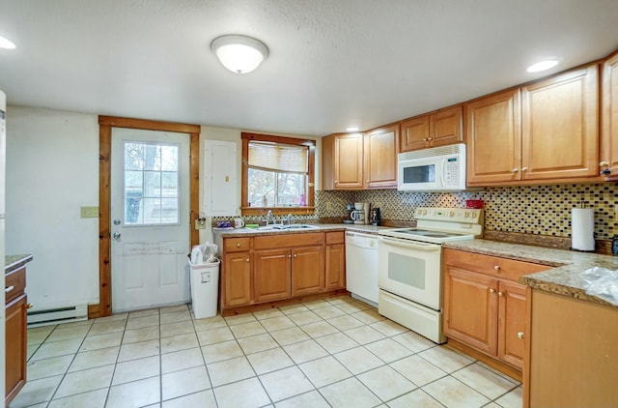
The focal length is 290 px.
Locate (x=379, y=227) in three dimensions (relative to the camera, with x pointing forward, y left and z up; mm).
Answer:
(3588, -861, -291)

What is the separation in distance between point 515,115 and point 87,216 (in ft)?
13.3

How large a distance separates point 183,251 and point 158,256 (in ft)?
0.87

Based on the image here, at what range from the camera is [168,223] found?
3.35 metres

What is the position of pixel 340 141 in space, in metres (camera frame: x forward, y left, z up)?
(3.91, -0.42, 0.84)

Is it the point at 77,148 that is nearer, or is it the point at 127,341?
the point at 127,341

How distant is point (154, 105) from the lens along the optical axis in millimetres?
2752

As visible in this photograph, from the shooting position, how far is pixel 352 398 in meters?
1.79

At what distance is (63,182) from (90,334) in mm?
1502

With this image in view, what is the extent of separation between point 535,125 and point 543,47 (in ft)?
2.09

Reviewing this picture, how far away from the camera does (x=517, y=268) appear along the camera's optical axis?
1.93 m

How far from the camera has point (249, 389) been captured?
188cm

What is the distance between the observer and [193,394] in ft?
5.98

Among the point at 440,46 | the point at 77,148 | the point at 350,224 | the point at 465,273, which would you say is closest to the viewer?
the point at 440,46

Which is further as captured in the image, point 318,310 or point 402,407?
point 318,310

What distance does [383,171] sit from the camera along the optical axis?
349cm

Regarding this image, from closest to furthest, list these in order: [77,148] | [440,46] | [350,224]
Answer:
[440,46] < [77,148] < [350,224]

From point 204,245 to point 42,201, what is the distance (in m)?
1.57

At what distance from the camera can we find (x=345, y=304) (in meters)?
3.44

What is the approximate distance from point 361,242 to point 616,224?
2062 mm

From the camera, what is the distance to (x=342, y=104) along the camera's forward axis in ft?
9.01

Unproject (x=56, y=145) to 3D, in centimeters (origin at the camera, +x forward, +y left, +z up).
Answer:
(289, 251, 58)

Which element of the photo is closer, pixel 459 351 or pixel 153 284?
pixel 459 351
